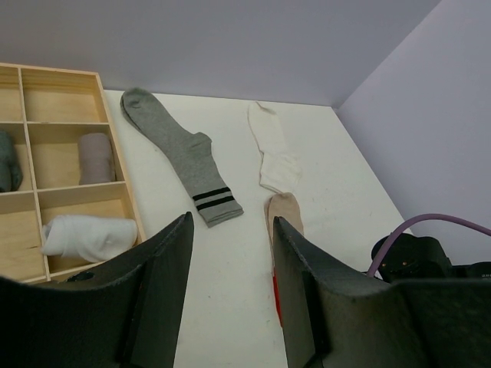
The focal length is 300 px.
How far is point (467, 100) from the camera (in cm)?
69.1
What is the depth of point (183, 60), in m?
0.57
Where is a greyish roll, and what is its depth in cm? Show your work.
Location: (96, 157)
Opposite edges: (79, 159), (112, 157)
Span in pixels = √((112 − 79)² + (159 − 157)²) = 33 px
Physical span ≈ 4.5 cm
Distance from the camera = focal length × physical span / span in pixels = 300 × 4.5 / 33 = 40.9 cm
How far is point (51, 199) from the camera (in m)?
0.39
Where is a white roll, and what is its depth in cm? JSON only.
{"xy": [88, 236], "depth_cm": 35.7}
